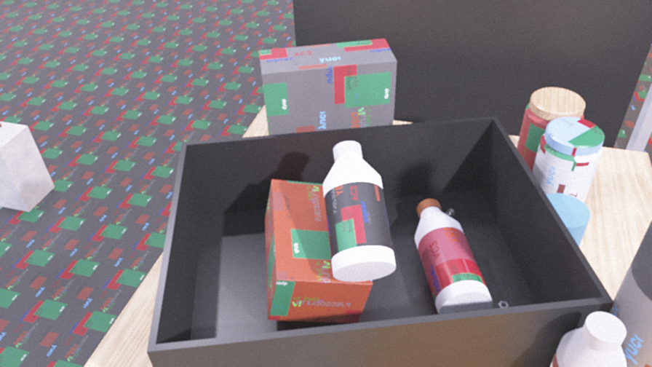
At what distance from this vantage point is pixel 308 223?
62.3 cm

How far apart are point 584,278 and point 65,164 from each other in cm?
200.6

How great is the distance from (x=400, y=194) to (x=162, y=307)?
38.4cm

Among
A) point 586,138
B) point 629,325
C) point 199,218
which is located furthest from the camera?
point 199,218

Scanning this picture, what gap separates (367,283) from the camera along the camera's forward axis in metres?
0.569

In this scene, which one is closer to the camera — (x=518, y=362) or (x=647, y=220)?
(x=518, y=362)

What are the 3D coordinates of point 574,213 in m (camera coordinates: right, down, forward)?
(0.286, 0.035, 0.635)

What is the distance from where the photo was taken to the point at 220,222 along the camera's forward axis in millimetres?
742

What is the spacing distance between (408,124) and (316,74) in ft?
0.446

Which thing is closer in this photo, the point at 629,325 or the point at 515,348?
the point at 629,325

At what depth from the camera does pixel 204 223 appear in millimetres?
741

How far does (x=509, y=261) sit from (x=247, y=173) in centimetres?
34.6

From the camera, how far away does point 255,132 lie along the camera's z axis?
915 millimetres

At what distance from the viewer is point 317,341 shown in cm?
47.0

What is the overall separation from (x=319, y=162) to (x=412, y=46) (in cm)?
45.3

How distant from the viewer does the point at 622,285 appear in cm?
47.8

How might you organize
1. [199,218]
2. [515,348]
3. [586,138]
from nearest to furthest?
[515,348] < [586,138] < [199,218]

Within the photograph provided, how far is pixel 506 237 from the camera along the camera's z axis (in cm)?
69.6

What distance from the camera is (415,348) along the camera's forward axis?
0.491 metres

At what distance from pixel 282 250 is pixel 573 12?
0.695m

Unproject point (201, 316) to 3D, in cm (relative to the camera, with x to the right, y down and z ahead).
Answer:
(-14.1, 15.0, 62.3)

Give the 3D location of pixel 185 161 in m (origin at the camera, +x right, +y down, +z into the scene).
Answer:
(-0.169, -0.027, 0.666)

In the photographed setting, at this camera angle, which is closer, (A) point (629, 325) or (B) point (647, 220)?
(A) point (629, 325)
